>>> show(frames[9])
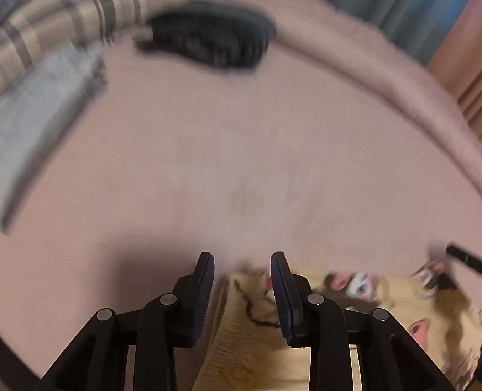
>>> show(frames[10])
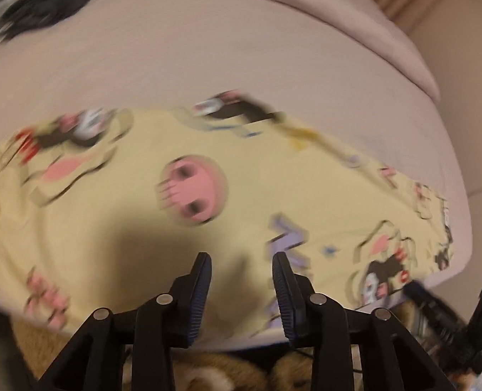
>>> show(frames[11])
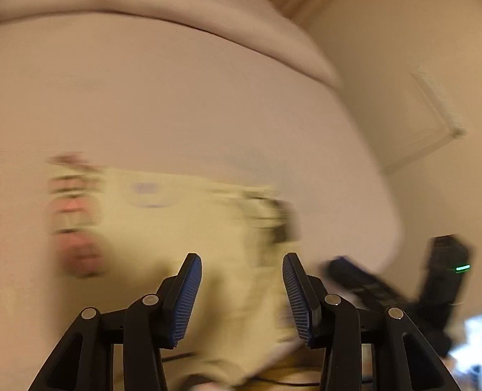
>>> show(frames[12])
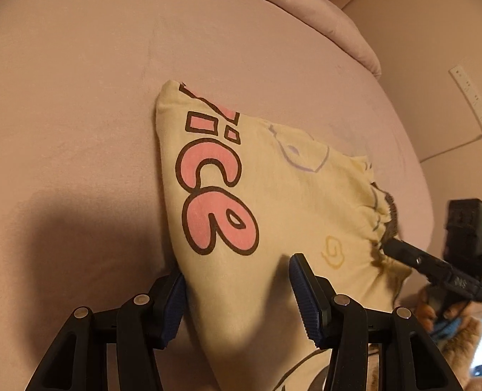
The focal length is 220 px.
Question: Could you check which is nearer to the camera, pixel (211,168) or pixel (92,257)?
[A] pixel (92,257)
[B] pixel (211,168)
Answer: [A] pixel (92,257)

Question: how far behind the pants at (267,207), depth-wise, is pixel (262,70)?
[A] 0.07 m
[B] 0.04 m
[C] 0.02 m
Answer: [A] 0.07 m

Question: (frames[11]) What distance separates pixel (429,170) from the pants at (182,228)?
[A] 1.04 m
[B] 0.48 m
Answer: [A] 1.04 m

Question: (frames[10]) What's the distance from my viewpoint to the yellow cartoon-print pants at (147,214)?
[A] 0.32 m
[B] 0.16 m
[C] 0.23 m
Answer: [B] 0.16 m

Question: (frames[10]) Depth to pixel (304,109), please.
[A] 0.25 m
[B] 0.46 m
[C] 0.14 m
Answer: [A] 0.25 m

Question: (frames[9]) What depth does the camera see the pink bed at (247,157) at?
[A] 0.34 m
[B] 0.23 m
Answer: [B] 0.23 m

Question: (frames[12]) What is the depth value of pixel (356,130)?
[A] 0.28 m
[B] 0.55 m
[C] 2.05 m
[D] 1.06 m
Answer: [A] 0.28 m

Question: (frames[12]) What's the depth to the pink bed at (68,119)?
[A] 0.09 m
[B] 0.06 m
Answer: [A] 0.09 m

